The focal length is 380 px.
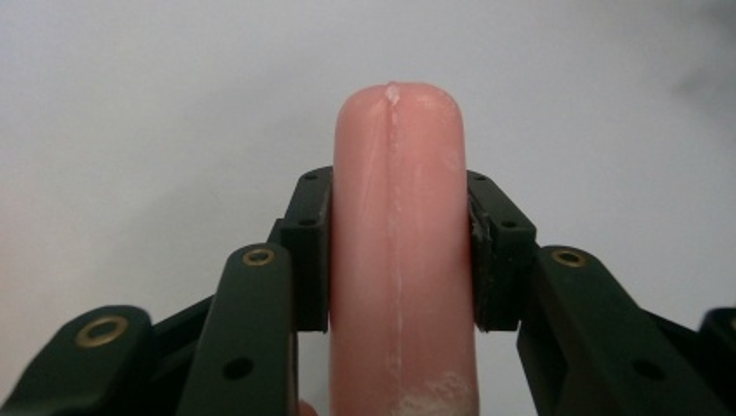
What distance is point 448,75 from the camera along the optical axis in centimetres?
23.1

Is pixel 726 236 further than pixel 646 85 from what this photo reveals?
No

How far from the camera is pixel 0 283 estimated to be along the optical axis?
0.158 meters

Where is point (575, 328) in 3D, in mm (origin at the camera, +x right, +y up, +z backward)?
(32, -19, -58)

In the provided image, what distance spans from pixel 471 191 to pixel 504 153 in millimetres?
133

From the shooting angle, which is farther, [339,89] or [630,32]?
[630,32]

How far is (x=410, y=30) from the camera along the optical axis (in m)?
0.239

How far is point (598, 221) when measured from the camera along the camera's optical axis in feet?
0.686

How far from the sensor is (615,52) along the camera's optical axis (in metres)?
0.258

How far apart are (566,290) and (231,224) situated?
0.153 m

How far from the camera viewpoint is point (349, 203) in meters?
0.084

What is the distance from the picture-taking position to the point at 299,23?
0.230m

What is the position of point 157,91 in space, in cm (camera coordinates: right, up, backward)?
(-11.4, 6.3, -20.1)

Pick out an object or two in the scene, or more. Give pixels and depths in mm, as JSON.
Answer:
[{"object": "pink rounded bar", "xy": [401, 243], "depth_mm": 79}]

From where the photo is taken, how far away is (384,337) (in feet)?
0.244

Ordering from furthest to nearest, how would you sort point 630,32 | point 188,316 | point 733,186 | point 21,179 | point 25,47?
point 630,32 → point 733,186 → point 25,47 → point 21,179 → point 188,316

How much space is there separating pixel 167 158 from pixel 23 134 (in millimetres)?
69

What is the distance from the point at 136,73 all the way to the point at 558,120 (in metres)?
0.245
